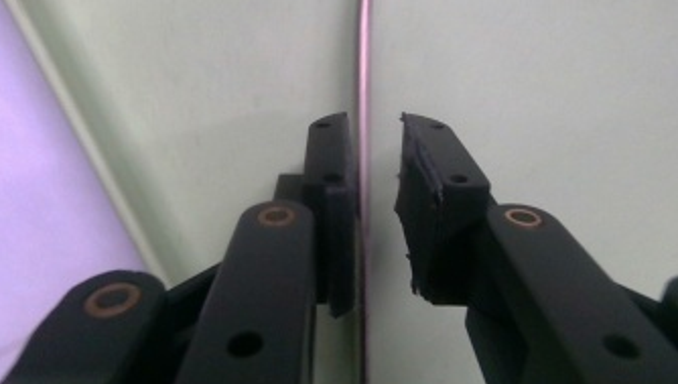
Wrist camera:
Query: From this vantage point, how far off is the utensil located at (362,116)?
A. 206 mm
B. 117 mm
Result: B
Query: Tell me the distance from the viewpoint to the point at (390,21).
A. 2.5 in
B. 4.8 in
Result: B
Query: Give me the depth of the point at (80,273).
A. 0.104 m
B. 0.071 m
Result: A
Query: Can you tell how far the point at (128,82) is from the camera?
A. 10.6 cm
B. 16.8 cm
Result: A
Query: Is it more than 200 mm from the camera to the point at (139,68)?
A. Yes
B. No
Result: B
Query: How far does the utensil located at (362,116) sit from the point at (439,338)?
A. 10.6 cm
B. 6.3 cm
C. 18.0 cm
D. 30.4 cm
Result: B
